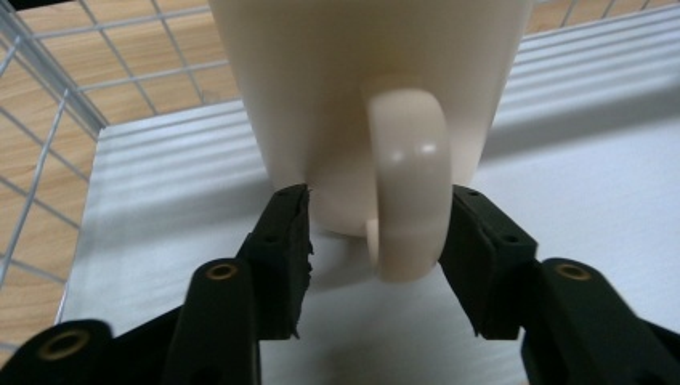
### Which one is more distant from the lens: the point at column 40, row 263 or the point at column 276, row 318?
point at column 40, row 263

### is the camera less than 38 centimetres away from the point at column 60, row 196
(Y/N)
Y.

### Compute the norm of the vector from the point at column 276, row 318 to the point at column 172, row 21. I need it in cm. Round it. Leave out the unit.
26

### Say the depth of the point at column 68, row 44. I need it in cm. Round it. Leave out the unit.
24

